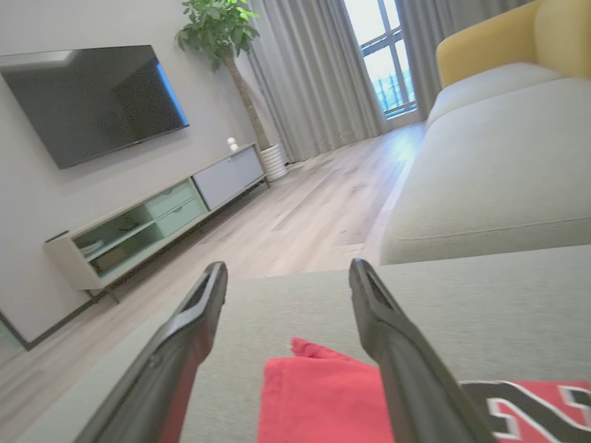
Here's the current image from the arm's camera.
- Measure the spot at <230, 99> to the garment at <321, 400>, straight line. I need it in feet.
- 11.9 ft
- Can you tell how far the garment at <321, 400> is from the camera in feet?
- 0.7 ft
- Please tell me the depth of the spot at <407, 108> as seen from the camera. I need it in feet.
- 11.4 ft
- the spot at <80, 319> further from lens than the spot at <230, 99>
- no
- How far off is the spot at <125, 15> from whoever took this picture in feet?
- 8.3 ft
